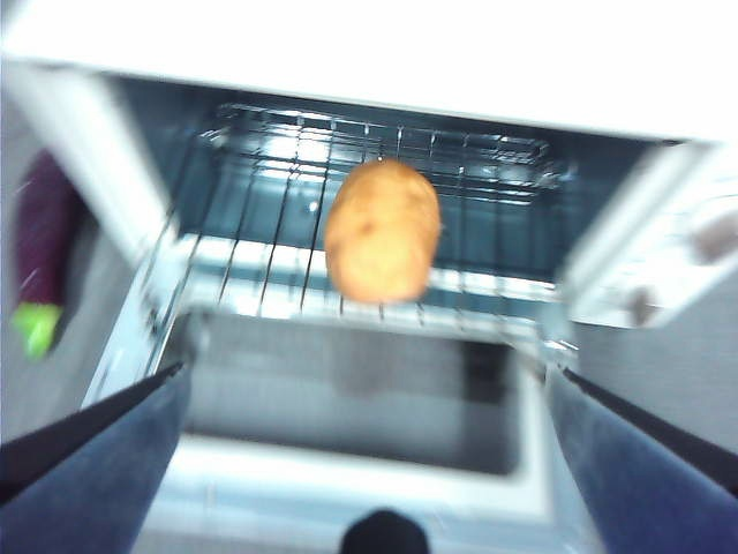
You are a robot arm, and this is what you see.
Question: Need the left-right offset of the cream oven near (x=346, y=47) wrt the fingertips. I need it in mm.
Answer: Left: 13 millimeters

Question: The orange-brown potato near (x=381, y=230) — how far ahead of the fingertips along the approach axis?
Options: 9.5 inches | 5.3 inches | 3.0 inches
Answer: 5.3 inches

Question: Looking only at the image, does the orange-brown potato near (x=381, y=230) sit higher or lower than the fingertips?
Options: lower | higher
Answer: higher

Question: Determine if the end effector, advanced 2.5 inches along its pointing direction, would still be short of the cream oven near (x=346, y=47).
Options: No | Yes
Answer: Yes

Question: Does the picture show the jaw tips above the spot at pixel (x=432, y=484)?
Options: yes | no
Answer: yes

